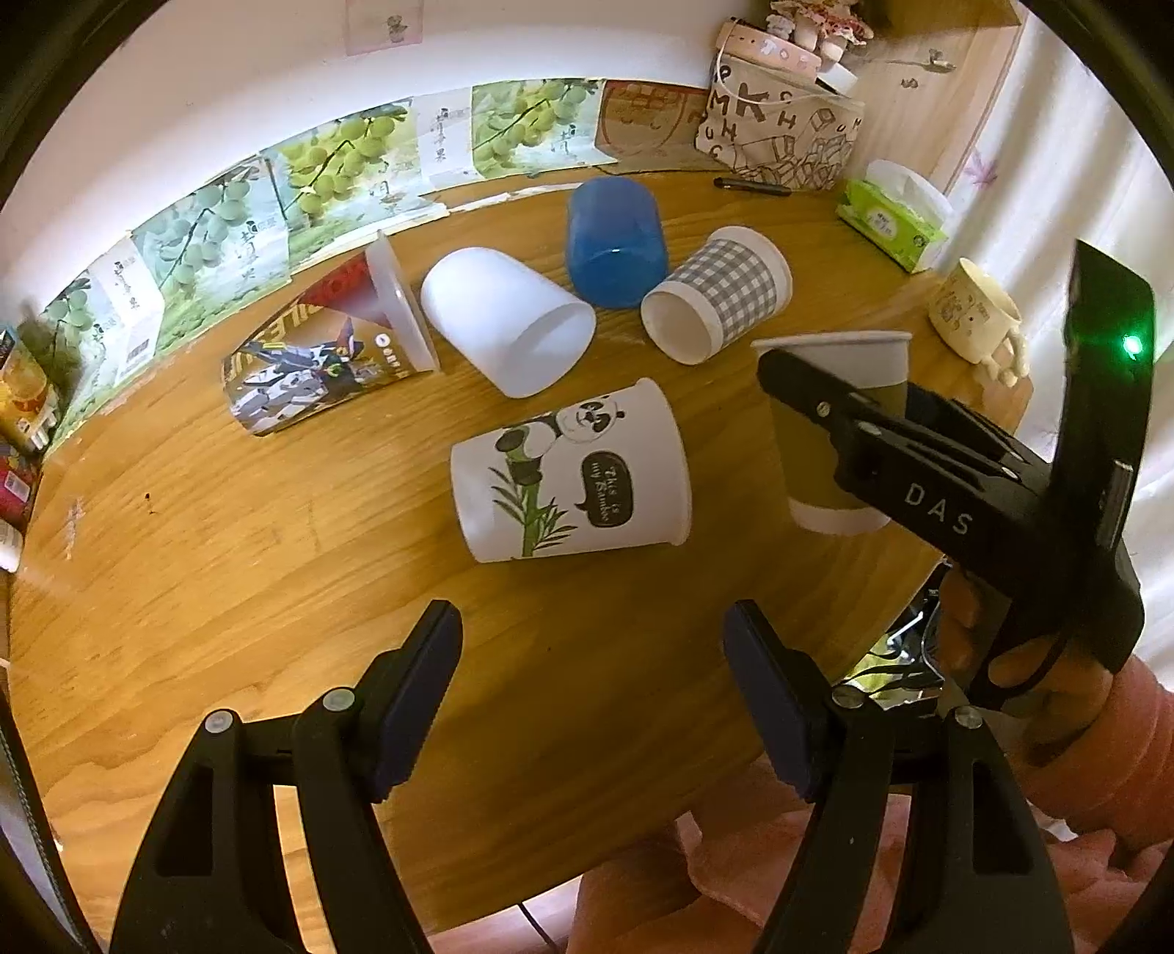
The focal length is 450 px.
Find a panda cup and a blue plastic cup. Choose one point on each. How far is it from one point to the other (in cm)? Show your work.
Panda cup: at (569, 474), depth ≈ 16.1 cm
Blue plastic cup: at (617, 239), depth ≈ 24.8 cm
Gap across the image ≈ 15.2 cm
Depth gap = 24.8 - 16.1 = 8.7 cm
Total distance = sqrt(gap across the image^2 + depth gap^2) = sqrt(15.2^2 + 8.7^2) = 17.5 cm
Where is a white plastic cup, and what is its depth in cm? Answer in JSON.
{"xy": [507, 323], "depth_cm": 20.5}
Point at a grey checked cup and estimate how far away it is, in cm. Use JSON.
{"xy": [723, 294], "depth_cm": 23.0}
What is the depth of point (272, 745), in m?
0.060
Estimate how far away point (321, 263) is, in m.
0.301
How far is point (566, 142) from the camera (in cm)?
41.2
